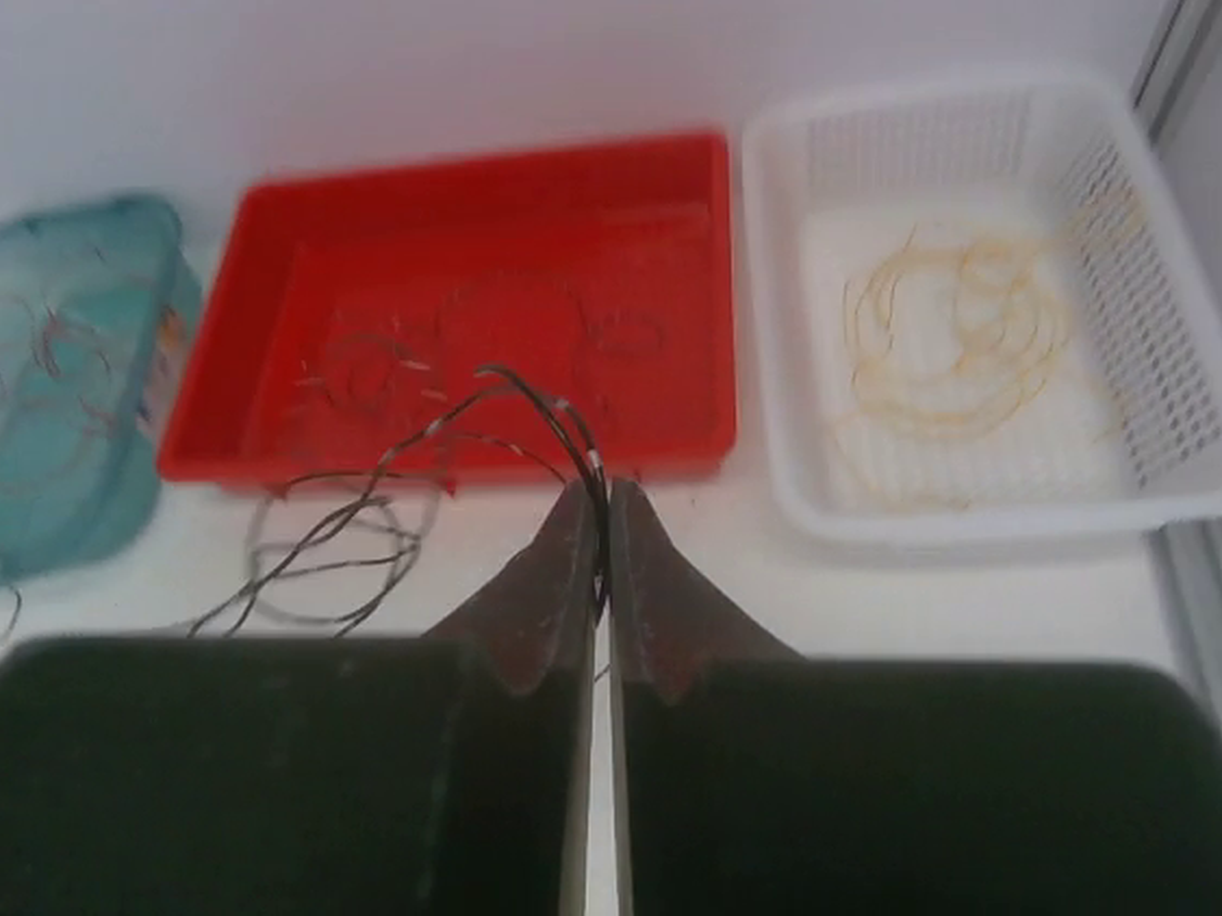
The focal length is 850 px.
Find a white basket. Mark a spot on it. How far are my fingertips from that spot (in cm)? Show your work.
Where the fingertips would meet: at (604, 498), depth ~ 14.9 cm
White basket: at (1157, 341), depth ~ 54.5 cm
Ahead = object depth - fingertip depth = 54.5 - 14.9 = 39.6 cm
Right of the fingertips ~ 35.6 cm
Down from the fingertips ~ -5.4 cm
Distance = sqrt(ahead**2 + right**2 + down**2) = sqrt(39.6**2 + 35.6**2 + (-5.4)**2) = 53.5 cm
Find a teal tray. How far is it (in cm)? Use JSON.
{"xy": [61, 222], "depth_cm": 79.7}
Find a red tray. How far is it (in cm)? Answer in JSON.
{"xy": [495, 179], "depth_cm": 72.6}
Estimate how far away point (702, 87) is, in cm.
66.2
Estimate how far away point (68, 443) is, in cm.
74.9
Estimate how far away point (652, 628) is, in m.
0.082
